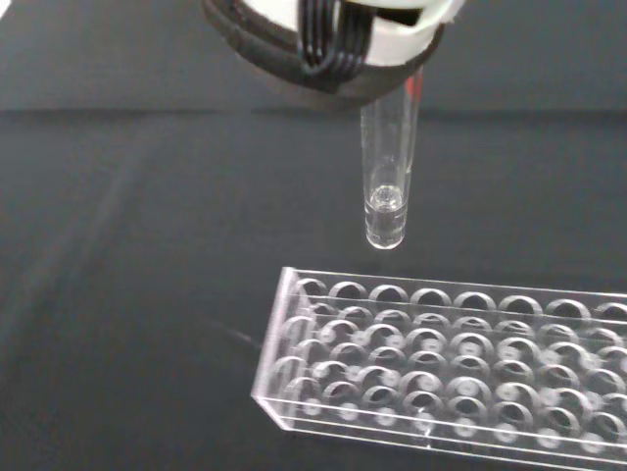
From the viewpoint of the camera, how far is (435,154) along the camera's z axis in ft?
1.577

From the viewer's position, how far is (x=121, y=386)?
42.6 cm

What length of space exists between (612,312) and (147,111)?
16.81 inches

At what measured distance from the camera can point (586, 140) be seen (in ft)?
1.512

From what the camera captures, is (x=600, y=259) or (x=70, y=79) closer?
(x=600, y=259)

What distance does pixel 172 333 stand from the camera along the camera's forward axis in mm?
441

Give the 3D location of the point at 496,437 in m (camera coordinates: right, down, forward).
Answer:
(0.108, 0.121, 0.363)

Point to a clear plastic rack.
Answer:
(441, 368)

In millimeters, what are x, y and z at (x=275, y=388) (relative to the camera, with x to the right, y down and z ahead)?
(-24, 89, 353)

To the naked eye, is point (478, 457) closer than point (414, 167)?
Yes

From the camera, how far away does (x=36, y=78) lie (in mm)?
622

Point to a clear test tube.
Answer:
(385, 186)

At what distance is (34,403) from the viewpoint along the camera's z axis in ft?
1.416

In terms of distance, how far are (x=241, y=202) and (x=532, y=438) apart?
275 millimetres

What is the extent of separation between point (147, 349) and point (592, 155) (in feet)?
1.180

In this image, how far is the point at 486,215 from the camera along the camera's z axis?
1.455 feet

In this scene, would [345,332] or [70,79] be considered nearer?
[345,332]

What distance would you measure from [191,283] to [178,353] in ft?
0.185

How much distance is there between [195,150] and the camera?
0.531 m
